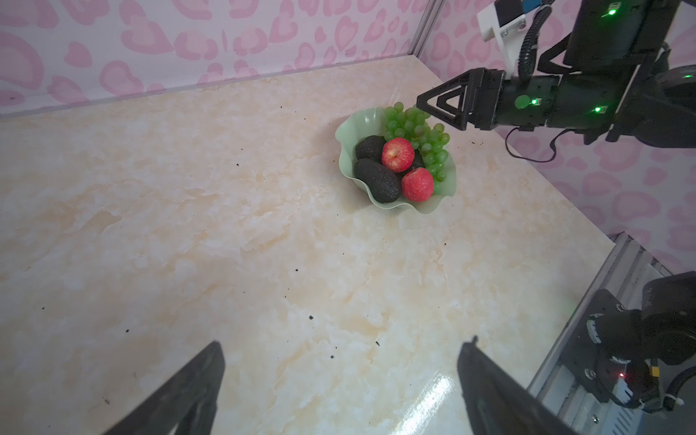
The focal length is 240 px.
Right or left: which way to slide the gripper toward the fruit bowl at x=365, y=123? right
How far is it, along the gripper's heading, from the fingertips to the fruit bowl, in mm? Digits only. 433
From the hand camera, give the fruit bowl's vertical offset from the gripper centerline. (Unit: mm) up by 28
